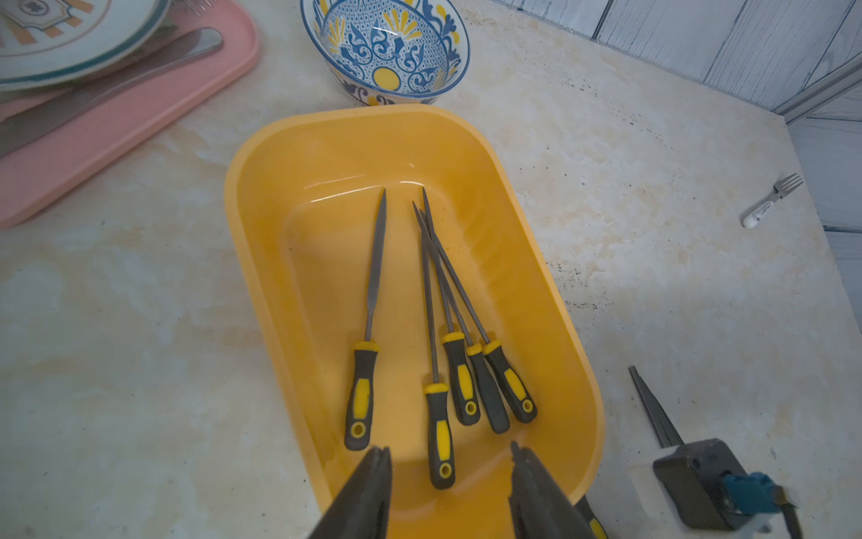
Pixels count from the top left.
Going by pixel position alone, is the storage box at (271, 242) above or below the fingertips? above
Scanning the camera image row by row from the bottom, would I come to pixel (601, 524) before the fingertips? yes
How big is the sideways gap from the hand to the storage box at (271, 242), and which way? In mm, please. left: 108
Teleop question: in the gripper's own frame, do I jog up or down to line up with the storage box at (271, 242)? up
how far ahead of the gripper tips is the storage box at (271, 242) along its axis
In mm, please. 122
